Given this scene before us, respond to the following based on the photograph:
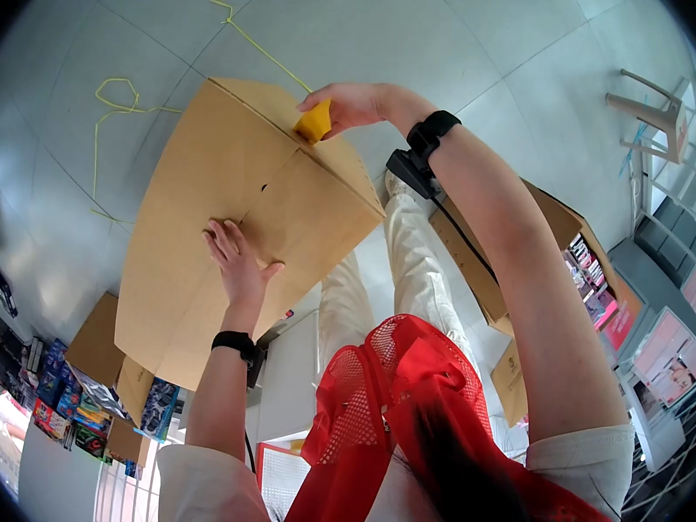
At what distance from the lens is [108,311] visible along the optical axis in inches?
41.78

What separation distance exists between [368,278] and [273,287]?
960 millimetres

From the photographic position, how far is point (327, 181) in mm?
373

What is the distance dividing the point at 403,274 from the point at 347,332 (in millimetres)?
206

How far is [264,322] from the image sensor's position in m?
0.522

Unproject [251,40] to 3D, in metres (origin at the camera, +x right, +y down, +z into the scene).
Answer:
(-0.305, -0.702, 0.593)

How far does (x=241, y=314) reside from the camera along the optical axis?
35.8 cm

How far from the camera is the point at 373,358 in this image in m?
0.416

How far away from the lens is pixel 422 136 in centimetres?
24.4

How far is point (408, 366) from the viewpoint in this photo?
0.346 m

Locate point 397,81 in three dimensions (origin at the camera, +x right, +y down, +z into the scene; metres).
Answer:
(0.168, -0.608, 0.748)

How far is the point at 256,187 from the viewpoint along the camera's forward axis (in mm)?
372

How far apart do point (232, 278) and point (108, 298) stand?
1310 mm

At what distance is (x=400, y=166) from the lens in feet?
0.984

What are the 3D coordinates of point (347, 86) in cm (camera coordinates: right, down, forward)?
(0.0, -19.5, 25.3)
